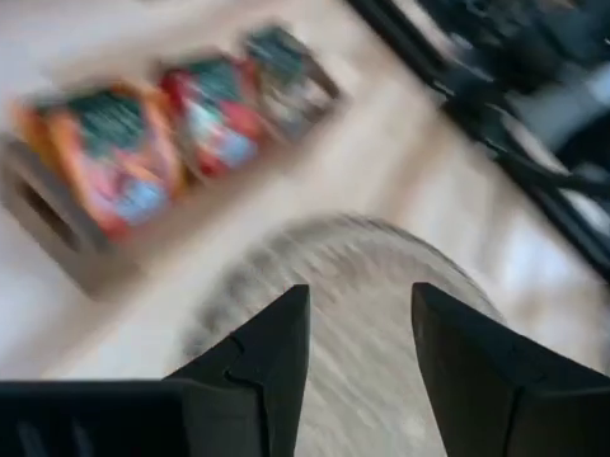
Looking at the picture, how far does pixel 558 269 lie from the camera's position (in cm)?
54.4

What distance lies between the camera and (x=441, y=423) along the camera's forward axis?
3.33 inches

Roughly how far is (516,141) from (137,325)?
57.7 cm

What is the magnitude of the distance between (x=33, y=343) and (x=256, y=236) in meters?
0.150

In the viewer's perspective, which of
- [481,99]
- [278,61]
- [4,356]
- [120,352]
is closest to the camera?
[4,356]

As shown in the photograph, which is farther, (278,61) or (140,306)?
(278,61)

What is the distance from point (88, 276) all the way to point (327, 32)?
391mm

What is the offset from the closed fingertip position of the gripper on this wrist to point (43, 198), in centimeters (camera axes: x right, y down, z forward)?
(-14.1, -3.5, 9.5)

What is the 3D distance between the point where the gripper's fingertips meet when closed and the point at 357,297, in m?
0.231

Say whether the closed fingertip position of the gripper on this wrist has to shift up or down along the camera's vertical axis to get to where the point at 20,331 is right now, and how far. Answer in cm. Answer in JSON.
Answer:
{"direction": "down", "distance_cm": 3.3}

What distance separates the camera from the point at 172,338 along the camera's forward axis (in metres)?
0.251

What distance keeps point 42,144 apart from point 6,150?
0.015 m

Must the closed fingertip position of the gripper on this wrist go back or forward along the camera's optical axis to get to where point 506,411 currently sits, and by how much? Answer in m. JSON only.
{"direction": "back", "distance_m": 0.049}

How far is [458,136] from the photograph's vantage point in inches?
21.54

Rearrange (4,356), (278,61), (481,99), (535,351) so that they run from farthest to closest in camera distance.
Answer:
(481,99) → (278,61) → (4,356) → (535,351)

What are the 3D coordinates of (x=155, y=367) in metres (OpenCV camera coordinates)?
(-0.086, 0.080, 0.240)

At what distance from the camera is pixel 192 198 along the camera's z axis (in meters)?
0.255

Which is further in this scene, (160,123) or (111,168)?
(160,123)

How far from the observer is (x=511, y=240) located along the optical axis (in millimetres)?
507

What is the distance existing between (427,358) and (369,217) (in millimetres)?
301

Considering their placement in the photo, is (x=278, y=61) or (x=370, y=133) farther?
(x=370, y=133)

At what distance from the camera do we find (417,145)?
484 millimetres

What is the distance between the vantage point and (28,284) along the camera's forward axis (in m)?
0.225

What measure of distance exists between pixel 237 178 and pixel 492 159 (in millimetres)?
434

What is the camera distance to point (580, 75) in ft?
1.592

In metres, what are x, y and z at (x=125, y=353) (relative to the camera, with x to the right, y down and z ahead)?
(-0.101, 0.070, 0.235)

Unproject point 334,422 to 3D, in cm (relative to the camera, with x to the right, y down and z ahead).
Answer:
(2.1, 13.3, 27.9)
